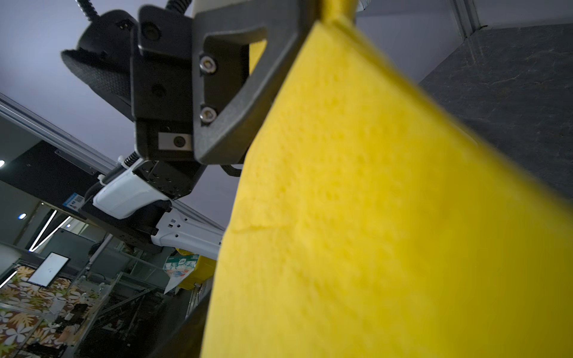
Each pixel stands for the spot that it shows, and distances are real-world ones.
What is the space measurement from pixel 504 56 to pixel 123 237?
0.85 m

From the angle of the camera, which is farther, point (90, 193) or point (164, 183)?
point (90, 193)

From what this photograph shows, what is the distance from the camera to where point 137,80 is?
3.77 inches

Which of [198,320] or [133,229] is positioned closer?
[198,320]

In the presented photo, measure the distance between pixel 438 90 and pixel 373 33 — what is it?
0.23m

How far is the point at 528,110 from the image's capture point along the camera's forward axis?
0.35 m

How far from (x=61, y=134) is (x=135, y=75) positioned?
744 millimetres

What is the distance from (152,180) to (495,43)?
2.466 ft

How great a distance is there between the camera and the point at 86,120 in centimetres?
56.2

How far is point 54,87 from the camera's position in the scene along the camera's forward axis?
51.8 cm

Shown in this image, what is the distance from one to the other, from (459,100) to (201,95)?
0.58 m

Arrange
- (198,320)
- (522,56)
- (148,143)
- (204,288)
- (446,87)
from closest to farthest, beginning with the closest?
(198,320)
(148,143)
(522,56)
(446,87)
(204,288)

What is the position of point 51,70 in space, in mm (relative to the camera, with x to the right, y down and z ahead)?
(-596, -238, 502)

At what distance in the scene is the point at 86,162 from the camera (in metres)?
0.59

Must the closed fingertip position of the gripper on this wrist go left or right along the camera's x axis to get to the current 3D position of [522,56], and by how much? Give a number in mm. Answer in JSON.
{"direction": "right", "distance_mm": 481}

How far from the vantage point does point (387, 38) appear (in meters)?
0.58

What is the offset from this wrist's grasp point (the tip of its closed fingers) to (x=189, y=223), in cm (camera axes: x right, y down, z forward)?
(-20.0, 4.6, 31.2)

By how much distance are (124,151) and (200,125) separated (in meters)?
0.70

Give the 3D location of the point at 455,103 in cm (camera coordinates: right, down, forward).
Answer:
(38.1, -14.8, 46.3)

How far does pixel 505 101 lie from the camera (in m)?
0.39

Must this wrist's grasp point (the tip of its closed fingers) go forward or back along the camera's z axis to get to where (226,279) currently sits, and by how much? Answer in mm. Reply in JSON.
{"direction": "back", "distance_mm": 42}

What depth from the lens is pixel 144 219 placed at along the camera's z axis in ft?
1.19

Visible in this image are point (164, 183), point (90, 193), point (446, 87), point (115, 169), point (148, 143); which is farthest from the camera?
point (446, 87)

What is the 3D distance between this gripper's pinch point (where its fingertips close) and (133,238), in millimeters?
389

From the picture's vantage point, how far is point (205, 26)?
3.45 inches

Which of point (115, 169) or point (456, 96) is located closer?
point (115, 169)

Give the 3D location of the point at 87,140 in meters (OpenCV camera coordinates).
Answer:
(-0.591, -0.085, 0.587)
